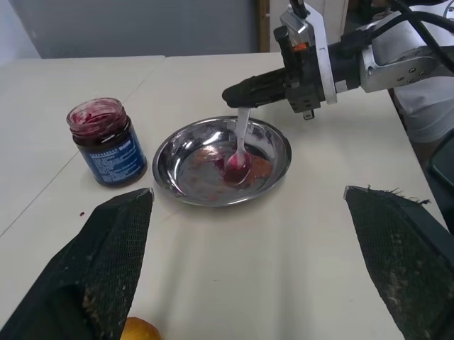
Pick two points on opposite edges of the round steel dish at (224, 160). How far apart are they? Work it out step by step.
Real size: about 13.7 cm
Edge pixels: (155, 177), (289, 144)
Size in the image = sqrt((289 - 155)^2 + (177 - 144)^2) = 138 px
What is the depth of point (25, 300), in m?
0.056
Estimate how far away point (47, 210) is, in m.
0.287
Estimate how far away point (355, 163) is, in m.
0.291
